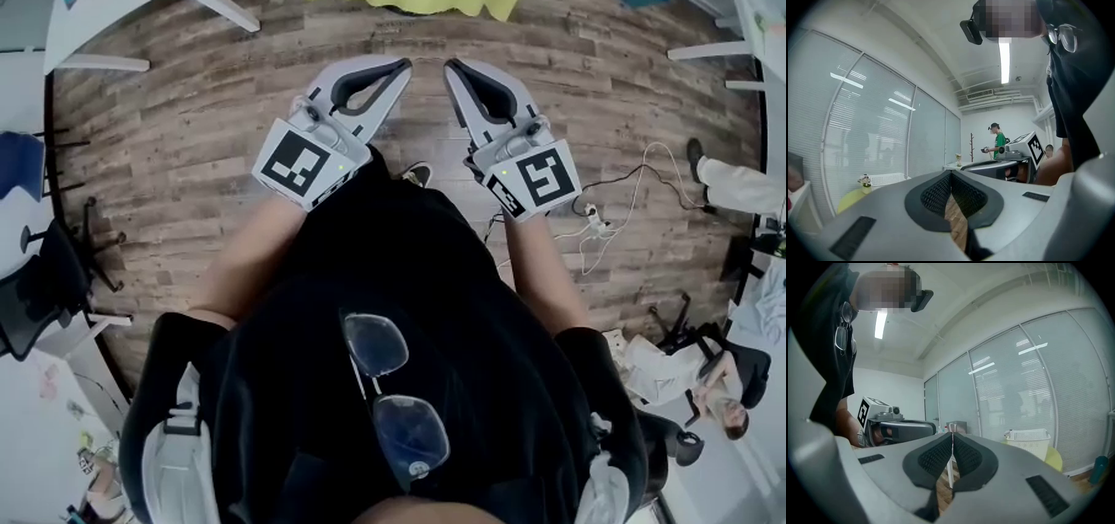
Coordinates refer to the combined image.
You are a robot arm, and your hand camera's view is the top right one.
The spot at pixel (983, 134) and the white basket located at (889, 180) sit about 2.85 m from each other.
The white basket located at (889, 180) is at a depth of 0.61 m.
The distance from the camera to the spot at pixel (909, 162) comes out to 1.14 m.
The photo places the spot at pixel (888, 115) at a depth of 0.93 m.
